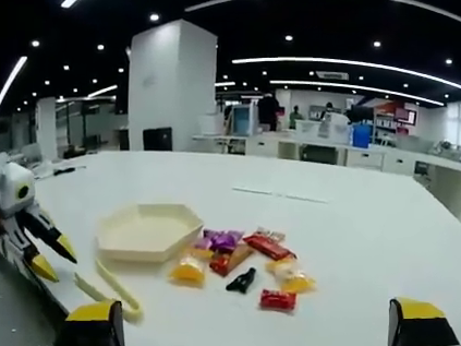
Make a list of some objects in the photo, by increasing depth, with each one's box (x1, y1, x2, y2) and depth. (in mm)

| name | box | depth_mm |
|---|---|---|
| red candy packet | [259, 289, 296, 312] | 262 |
| yellow candy packet | [266, 256, 315, 294] | 302 |
| yellow candy packet | [169, 248, 213, 288] | 304 |
| purple candy packet | [211, 230, 243, 253] | 372 |
| red candy packet | [244, 232, 294, 261] | 387 |
| beige hexagonal tray | [97, 204, 203, 262] | 416 |
| black monitor | [345, 106, 374, 123] | 4962 |

